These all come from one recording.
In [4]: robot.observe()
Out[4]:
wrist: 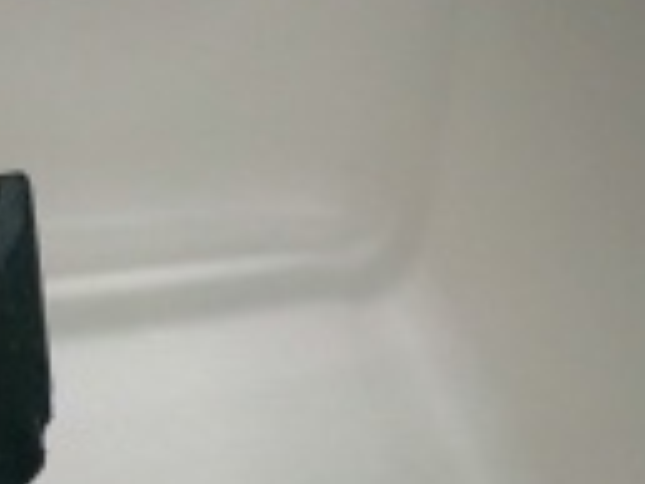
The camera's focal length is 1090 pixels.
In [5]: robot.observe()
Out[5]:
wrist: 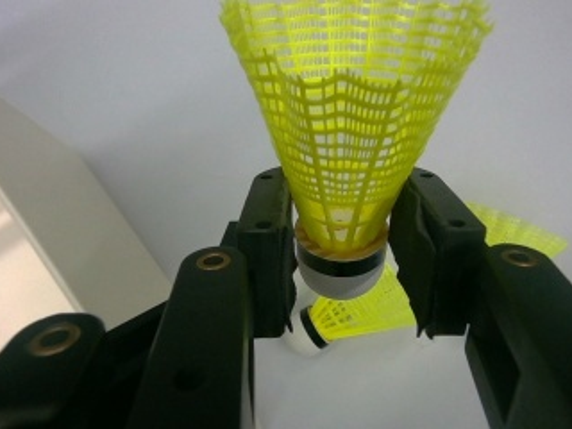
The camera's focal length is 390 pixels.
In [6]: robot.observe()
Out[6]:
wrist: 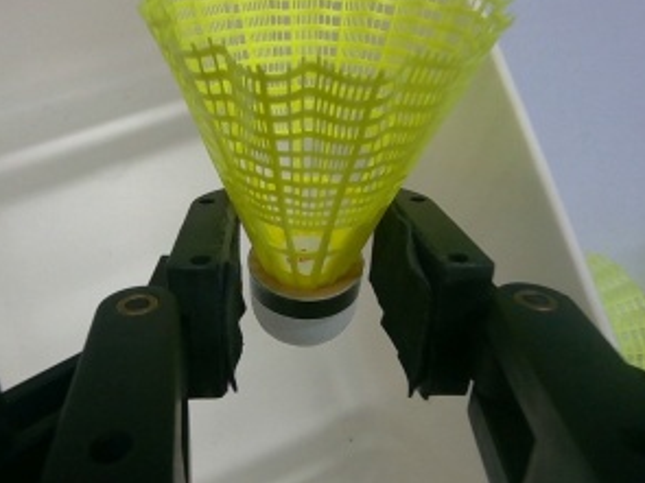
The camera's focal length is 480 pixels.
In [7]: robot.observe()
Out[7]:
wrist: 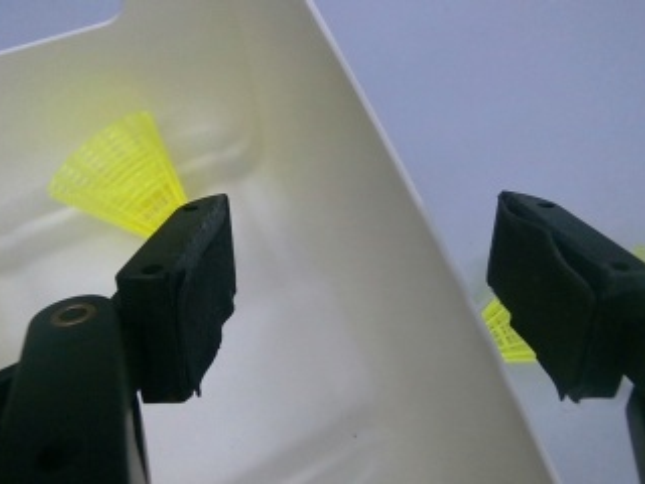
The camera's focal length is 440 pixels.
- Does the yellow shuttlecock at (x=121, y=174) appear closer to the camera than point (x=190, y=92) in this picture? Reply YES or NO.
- YES
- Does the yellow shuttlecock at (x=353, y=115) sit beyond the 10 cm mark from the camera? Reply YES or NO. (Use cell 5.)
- NO
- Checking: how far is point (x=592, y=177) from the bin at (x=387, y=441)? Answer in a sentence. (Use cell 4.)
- distance from point (x=592, y=177) to the bin at (x=387, y=441) is roughly 9.7 cm
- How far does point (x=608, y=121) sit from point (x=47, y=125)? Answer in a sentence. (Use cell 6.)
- The 3D distance between point (x=47, y=125) and point (x=608, y=121) comes to 30.3 cm.
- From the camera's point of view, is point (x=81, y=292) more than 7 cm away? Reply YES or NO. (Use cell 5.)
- YES
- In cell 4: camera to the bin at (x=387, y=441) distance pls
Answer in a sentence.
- The range from the camera to the bin at (x=387, y=441) is 31.3 cm.
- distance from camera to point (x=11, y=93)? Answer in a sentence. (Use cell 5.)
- Point (x=11, y=93) lies at roughly 26.7 cm from the camera.
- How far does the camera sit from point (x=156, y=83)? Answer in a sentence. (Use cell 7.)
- From the lens, point (x=156, y=83) is about 22.6 cm away.
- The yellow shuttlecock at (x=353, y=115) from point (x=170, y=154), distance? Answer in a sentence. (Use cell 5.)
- Measured point to point, the yellow shuttlecock at (x=353, y=115) and point (x=170, y=154) are 21.9 cm apart.
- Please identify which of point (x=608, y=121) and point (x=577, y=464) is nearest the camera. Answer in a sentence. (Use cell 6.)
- Between point (x=608, y=121) and point (x=577, y=464), the one more in the foreground is point (x=577, y=464).
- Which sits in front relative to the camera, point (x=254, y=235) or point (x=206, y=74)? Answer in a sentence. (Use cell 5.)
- In the comparison between point (x=254, y=235) and point (x=206, y=74), the closer to the camera is point (x=254, y=235).
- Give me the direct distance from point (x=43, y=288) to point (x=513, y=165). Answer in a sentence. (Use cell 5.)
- The straight-line distance between point (x=43, y=288) and point (x=513, y=165) is 32.7 cm.
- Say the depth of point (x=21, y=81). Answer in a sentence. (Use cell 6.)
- Point (x=21, y=81) appears at a camera distance of 20.5 cm.
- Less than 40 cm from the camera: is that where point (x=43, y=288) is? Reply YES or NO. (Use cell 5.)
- YES
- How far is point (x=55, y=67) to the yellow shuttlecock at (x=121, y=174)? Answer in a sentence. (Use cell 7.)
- The 3D distance between point (x=55, y=67) and the yellow shuttlecock at (x=121, y=174) comes to 5.2 cm.
